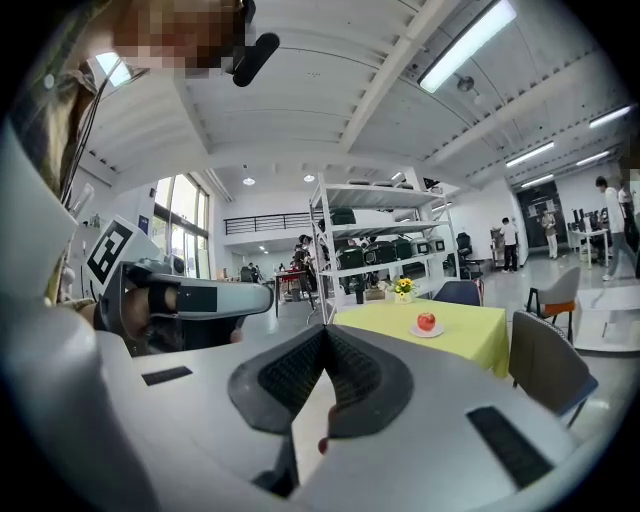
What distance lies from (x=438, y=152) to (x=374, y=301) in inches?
120.96

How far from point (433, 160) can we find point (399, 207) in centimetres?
143.7

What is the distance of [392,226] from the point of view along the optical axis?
1.581 metres

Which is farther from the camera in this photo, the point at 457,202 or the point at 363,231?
the point at 457,202

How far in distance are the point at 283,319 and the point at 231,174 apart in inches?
244.05

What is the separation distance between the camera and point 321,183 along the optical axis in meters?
1.391

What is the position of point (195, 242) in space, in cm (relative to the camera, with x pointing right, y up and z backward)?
(-485.3, 32.9, -464.2)

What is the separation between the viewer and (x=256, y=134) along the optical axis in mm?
1634

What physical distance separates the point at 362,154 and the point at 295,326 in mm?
2882

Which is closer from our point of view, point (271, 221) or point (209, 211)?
point (209, 211)

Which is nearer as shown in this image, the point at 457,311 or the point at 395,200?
the point at 457,311

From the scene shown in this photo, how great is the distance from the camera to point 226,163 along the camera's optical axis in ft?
5.653

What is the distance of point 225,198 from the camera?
6.630 metres

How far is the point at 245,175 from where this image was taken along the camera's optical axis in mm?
5683

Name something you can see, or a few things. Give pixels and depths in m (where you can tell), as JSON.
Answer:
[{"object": "apple", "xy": [426, 321], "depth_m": 0.535}, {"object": "white shelving rack", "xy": [380, 229]}, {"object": "flowers", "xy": [403, 289], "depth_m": 0.959}]

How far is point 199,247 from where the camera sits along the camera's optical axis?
5048 mm

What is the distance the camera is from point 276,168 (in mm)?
5657

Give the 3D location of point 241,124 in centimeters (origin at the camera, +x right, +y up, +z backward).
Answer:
(-103.5, 157.5, -140.1)
